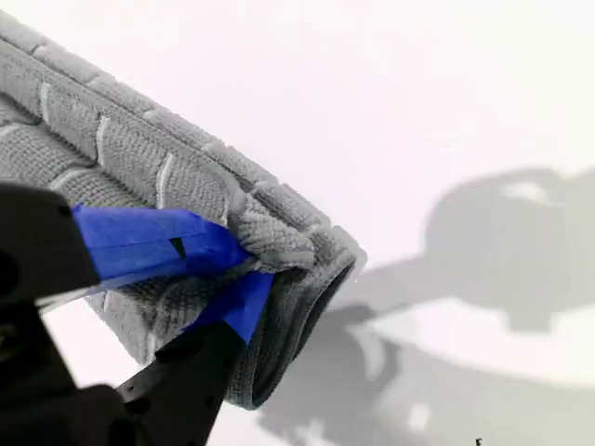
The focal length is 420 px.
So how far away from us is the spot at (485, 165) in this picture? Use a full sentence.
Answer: Relative to the camera, the spot at (485, 165) sits at a depth of 0.146 m.
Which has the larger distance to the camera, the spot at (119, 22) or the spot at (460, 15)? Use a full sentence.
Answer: Depth comparison of the spot at (119, 22) and the spot at (460, 15): the farther is the spot at (119, 22).
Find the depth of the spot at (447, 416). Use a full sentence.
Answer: From the lens, the spot at (447, 416) is about 0.165 m away.
